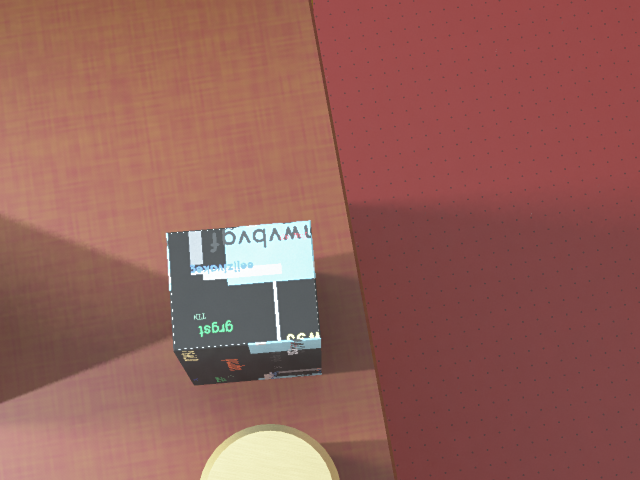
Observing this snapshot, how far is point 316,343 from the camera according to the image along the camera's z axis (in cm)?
76.4

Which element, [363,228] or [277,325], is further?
[363,228]

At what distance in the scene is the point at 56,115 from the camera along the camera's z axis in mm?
911

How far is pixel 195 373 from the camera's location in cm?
82.5

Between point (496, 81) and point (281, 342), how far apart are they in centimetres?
104.5

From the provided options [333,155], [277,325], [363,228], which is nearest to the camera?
[277,325]

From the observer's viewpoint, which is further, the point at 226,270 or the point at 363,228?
the point at 363,228

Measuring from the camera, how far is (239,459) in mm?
749

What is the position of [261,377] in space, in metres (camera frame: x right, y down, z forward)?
(-0.035, 0.081, 0.860)

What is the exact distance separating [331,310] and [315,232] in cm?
5.0

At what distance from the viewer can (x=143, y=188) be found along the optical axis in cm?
89.9

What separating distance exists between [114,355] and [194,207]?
10.3 cm

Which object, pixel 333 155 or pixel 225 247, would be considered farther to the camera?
pixel 333 155

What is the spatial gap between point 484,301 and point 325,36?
374mm

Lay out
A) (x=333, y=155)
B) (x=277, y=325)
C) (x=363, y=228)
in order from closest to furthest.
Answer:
(x=277, y=325) < (x=333, y=155) < (x=363, y=228)

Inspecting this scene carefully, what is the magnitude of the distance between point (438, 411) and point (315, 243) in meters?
0.793

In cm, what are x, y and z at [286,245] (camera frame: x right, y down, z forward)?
(-1.8, 0.3, 76.4)

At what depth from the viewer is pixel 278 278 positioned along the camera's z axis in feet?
2.492

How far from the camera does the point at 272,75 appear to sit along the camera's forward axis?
3.007ft

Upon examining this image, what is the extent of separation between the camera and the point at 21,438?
2.827ft

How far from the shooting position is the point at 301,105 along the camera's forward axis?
0.911 m

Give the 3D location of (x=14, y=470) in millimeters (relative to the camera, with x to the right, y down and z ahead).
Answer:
(-180, 136, 857)

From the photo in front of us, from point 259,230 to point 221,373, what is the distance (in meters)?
0.108
